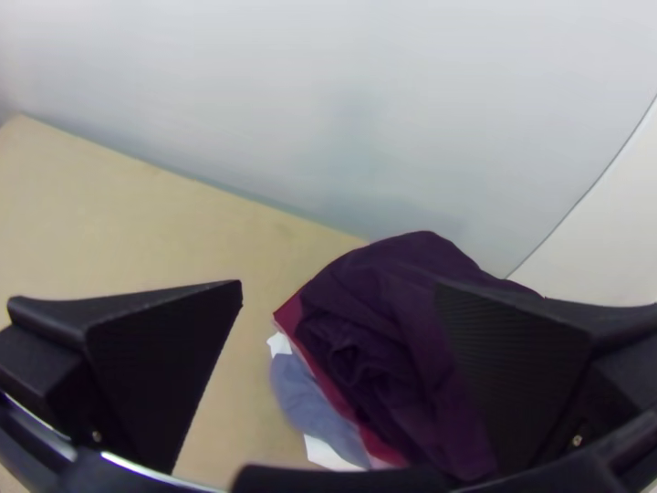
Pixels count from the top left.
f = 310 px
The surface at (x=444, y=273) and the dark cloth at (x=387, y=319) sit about 9.7 cm from each other.
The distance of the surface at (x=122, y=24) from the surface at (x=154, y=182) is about 32.5 cm.
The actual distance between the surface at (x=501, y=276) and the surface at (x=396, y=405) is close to 69.8 cm.
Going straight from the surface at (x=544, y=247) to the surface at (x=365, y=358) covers 67.4 cm.
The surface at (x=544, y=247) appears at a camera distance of 66.6 cm.
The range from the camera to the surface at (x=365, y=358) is 24.3 cm.
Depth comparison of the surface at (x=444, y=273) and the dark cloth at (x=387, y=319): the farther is the surface at (x=444, y=273).
